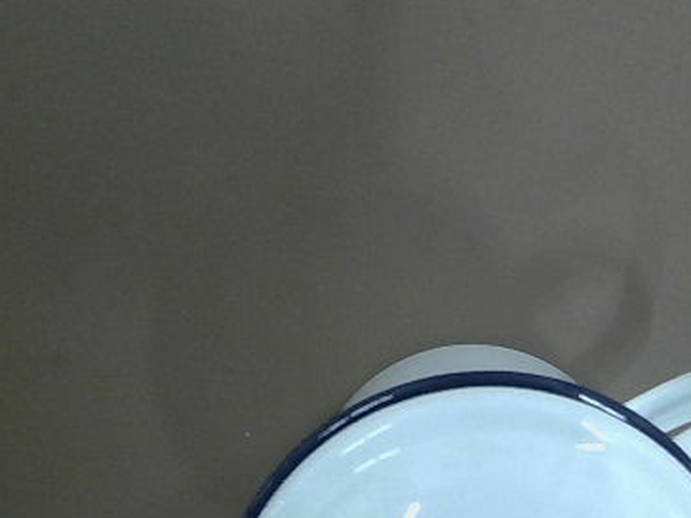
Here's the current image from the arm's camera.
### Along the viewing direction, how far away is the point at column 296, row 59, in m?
Looks like 0.273 m.

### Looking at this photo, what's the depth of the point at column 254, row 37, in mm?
Close to 274 mm.

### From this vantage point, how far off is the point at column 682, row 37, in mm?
262 mm.

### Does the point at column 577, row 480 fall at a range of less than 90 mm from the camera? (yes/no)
no

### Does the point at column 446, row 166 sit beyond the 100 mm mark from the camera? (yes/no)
yes

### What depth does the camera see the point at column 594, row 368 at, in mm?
Somewhere near 268 mm.

